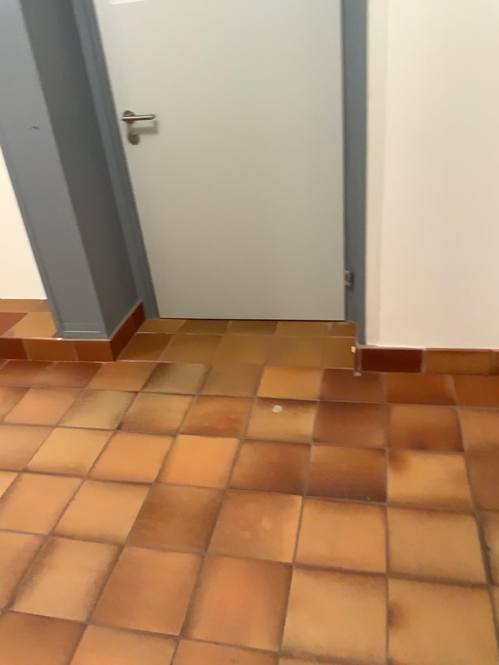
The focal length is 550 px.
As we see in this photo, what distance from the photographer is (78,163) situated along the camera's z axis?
2.27 metres

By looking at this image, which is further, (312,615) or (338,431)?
(338,431)

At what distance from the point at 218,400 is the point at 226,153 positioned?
106 centimetres

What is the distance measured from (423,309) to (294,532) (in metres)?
1.01

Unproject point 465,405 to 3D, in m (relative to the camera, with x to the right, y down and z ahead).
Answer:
(0.81, 0.30, 2.06)

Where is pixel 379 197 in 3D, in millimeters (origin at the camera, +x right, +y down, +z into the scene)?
(462, -451, 1952)

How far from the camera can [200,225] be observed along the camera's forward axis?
8.52 ft

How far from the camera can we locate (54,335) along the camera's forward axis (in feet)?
8.69

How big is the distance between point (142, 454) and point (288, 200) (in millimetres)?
1244

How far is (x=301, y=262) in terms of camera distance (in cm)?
258

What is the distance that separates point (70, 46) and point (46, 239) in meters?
0.77

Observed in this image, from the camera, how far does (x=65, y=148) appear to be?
2.16 meters

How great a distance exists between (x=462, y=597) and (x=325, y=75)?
185cm

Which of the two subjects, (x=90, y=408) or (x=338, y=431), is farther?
(x=90, y=408)

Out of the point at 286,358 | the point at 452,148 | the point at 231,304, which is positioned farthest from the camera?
the point at 231,304

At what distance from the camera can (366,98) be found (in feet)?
5.94

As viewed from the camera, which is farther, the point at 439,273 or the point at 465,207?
the point at 439,273

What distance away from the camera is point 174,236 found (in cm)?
265

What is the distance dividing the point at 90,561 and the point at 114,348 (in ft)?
3.83

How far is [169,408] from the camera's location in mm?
2229

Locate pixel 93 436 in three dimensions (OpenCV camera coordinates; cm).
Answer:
(-59, 42, 211)

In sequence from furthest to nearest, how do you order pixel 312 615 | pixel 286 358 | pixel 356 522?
pixel 286 358 → pixel 356 522 → pixel 312 615

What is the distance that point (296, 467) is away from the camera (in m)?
1.87
